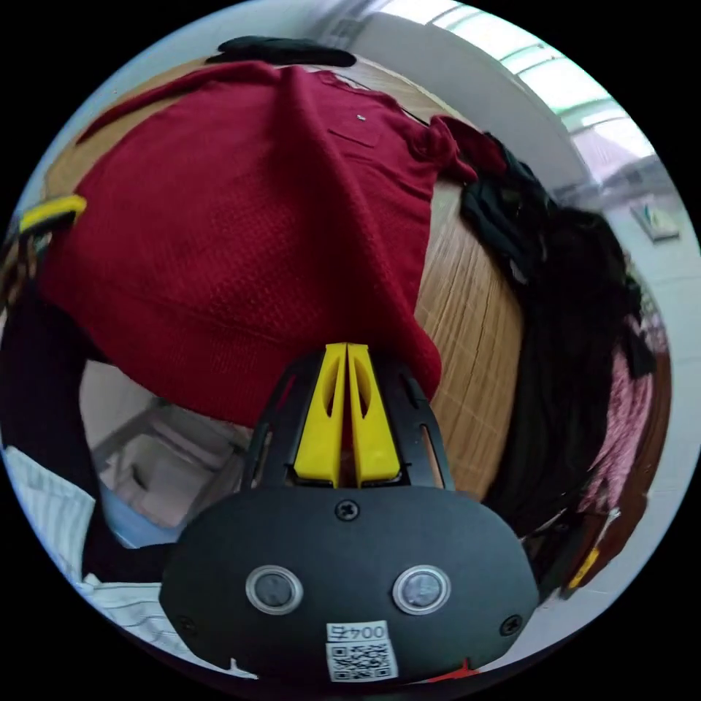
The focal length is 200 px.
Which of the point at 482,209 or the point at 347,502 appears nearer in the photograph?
the point at 347,502

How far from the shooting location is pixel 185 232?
13.9cm

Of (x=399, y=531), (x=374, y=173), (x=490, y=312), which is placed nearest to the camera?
(x=399, y=531)

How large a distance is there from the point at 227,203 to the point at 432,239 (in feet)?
0.956

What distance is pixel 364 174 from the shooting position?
226 millimetres

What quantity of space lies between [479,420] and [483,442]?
44 millimetres

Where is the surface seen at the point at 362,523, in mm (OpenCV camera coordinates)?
(3, 43, 42)

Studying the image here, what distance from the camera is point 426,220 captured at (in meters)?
0.261

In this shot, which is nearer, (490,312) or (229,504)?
(229,504)

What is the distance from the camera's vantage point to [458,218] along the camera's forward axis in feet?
1.076

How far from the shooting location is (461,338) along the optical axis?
0.936 ft

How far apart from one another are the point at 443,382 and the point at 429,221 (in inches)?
9.62

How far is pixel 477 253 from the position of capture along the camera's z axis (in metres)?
0.341

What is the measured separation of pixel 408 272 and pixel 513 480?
411 mm

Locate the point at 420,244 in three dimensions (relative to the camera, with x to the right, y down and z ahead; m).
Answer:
(0.097, -0.156, 0.251)

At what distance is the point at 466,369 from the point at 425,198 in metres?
0.287

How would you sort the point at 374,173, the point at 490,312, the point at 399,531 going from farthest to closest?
the point at 490,312
the point at 374,173
the point at 399,531

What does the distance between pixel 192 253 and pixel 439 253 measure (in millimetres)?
329

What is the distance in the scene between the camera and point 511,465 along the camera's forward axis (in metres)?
0.288

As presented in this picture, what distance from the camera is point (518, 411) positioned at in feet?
1.075

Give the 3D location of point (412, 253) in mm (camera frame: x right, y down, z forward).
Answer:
(81, -135, 244)

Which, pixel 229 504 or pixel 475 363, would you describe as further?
pixel 475 363

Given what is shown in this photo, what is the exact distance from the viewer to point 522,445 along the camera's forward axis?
0.948 ft
